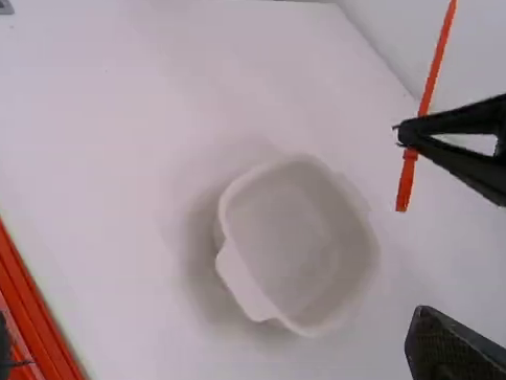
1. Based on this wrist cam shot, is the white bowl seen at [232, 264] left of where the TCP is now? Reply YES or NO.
NO
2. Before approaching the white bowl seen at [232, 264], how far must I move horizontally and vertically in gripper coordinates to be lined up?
You'd move 1.8 cm to the right and 11.3 cm down.
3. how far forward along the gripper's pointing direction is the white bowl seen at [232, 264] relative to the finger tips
Something like 17.2 cm.
